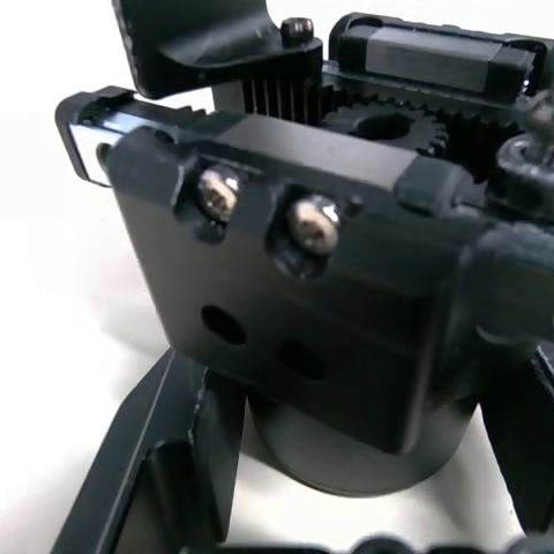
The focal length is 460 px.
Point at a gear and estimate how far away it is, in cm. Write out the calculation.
Position in the image: (397, 124)
Endpoints: (338, 109), (447, 137)
Size in pixels = √((447 - 338)² + (137 - 109)²) = 113 px
Physical size ≈ 1.5 cm
Depth = focal length × physical size / size in pixels = 460 × 1.5 / 113 = 6.1 cm
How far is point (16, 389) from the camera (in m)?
0.096
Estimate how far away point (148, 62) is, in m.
0.057
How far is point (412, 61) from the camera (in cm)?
6.4
